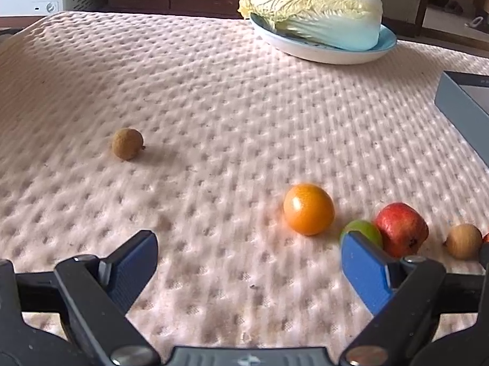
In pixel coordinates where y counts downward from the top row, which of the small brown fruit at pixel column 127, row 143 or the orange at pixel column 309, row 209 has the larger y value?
the orange
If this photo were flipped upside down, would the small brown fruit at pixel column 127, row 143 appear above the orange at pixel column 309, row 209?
no
